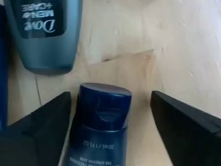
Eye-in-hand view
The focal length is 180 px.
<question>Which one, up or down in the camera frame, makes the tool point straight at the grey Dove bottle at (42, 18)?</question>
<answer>Up.</answer>
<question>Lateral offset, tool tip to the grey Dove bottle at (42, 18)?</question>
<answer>Left: 38 mm.</answer>
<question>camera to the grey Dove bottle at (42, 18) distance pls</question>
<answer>Around 88 mm.</answer>
